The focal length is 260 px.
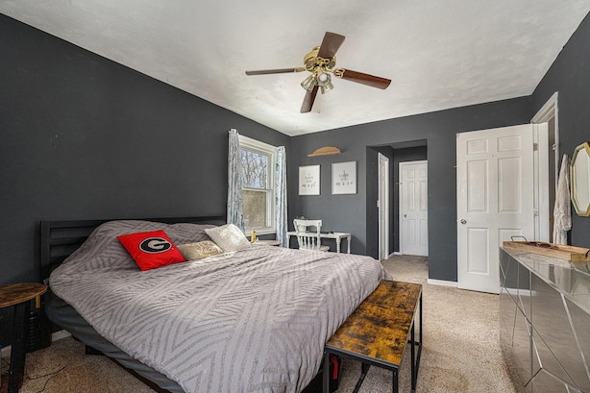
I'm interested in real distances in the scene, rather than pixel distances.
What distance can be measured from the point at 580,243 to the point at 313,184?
366 cm

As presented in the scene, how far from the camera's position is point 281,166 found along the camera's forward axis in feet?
15.9

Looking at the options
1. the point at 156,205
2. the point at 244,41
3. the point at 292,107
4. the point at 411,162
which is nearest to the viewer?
the point at 244,41

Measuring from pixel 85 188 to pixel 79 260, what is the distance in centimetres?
73

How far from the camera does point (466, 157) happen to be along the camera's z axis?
370cm

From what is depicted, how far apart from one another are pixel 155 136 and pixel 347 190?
3227mm

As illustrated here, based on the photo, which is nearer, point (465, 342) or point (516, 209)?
point (465, 342)

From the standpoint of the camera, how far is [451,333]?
2380 millimetres

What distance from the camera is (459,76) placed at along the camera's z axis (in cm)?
296

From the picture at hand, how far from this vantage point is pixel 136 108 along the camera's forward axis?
284cm

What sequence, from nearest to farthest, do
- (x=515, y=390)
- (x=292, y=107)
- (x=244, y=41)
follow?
1. (x=515, y=390)
2. (x=244, y=41)
3. (x=292, y=107)

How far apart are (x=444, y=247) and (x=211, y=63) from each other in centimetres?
399

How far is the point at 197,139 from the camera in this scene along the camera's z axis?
3489 millimetres

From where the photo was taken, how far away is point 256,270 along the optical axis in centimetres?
206

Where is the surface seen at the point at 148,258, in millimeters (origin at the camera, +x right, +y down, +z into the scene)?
(-1231, 525, 2150)

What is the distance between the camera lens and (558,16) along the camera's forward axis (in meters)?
2.02

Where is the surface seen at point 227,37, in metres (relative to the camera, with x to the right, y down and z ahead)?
(-0.59, -1.38, 2.25)

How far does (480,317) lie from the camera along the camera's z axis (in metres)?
2.73

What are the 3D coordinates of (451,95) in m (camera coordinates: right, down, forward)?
(2.07, -1.34, 3.47)

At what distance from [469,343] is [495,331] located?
0.46 meters

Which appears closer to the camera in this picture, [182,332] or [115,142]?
[182,332]

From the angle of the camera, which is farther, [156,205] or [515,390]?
[156,205]

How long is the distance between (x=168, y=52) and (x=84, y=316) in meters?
2.31
